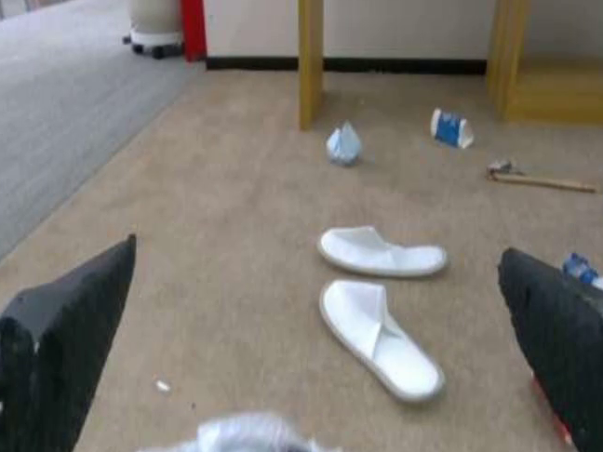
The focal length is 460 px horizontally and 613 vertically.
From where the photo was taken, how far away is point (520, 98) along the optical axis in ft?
4.842

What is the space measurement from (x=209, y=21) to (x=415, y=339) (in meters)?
1.639

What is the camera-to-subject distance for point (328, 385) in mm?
680

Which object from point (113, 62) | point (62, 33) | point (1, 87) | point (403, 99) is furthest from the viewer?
point (62, 33)

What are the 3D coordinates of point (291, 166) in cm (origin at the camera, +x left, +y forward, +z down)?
(2.7, 127.6, -12.5)

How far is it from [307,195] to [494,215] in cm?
43.8

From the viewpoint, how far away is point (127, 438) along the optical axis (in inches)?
24.12

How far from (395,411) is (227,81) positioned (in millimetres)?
1533

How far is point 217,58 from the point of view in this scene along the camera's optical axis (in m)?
2.072

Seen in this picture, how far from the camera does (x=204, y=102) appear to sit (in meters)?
1.737

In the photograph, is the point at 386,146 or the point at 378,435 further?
the point at 386,146

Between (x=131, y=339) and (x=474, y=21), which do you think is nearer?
(x=131, y=339)

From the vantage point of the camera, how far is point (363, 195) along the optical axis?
44.53 inches

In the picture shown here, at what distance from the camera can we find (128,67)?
2.205 m

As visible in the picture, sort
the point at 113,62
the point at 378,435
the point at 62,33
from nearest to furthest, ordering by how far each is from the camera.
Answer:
the point at 378,435 → the point at 113,62 → the point at 62,33

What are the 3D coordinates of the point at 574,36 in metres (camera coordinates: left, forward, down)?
(-1.061, 1.807, -0.549)

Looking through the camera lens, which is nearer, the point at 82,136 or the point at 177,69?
the point at 82,136

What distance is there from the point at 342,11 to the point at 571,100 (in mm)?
916

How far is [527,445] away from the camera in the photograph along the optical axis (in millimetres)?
594

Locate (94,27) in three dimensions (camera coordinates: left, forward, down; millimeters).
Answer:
(1411, 3070, -1015)

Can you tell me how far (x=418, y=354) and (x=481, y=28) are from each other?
149.8cm

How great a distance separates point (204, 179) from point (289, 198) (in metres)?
0.260

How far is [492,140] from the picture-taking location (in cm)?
137.0
